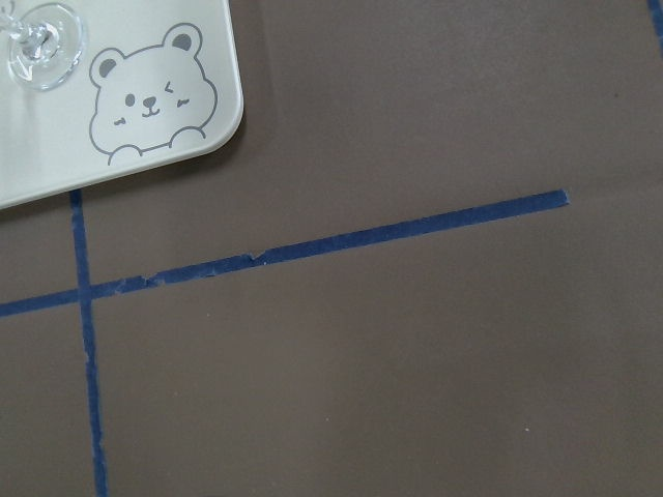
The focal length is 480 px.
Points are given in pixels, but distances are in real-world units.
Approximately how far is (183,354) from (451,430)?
0.584ft

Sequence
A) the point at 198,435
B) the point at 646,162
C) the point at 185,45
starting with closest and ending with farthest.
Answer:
the point at 646,162 < the point at 198,435 < the point at 185,45

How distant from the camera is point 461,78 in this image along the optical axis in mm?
298

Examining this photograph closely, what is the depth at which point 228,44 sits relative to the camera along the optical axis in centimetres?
33.5

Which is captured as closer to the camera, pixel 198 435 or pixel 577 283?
pixel 577 283

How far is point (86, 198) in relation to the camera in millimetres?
352

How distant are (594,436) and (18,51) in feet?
1.588

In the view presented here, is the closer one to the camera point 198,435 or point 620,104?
point 620,104

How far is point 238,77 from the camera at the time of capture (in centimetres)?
32.6

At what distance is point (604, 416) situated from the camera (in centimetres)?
26.2

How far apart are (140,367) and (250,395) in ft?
0.270

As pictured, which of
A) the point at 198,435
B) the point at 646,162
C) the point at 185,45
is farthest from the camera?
the point at 185,45

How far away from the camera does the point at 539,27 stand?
291mm

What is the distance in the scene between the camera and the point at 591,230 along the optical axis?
0.273 meters

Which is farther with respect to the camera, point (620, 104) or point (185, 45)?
point (185, 45)

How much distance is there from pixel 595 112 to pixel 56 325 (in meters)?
0.385

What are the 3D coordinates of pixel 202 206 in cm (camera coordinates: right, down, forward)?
(-9.0, -2.8, 33.0)

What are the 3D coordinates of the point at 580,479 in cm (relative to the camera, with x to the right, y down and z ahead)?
(13.6, 12.8, 26.1)

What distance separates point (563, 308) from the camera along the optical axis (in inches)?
10.71

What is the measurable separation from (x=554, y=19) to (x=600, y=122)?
70mm

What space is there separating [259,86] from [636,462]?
32.0 cm

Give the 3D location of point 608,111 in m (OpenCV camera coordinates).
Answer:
(0.160, -0.079, 0.277)

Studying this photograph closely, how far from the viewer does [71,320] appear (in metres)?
0.345
